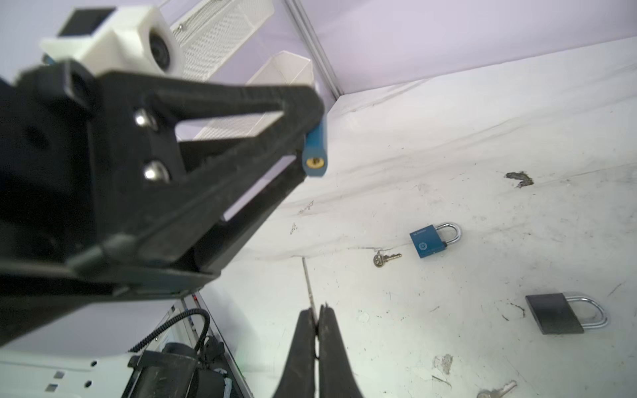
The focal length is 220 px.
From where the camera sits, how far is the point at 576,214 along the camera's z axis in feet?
0.828

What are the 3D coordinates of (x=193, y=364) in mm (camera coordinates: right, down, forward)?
(-158, 211, 292)

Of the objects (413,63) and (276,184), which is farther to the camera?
(413,63)

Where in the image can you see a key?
[307,279]

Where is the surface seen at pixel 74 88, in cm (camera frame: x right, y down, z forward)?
(-7.3, -3.0, 6.8)

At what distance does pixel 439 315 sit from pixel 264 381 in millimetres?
268

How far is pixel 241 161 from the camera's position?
75 mm

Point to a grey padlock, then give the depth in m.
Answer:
(555,313), 0.210 m

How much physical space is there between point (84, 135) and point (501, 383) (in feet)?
1.119

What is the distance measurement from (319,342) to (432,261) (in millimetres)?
284

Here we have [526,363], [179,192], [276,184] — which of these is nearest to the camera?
[179,192]

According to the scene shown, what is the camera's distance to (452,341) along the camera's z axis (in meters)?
0.247

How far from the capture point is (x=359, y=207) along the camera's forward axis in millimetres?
436

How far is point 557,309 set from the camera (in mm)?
211

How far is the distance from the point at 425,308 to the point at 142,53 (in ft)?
1.131

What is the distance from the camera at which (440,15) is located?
18.80 inches

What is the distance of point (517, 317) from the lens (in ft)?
0.756

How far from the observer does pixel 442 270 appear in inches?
11.54

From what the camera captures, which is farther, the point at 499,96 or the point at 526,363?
the point at 499,96
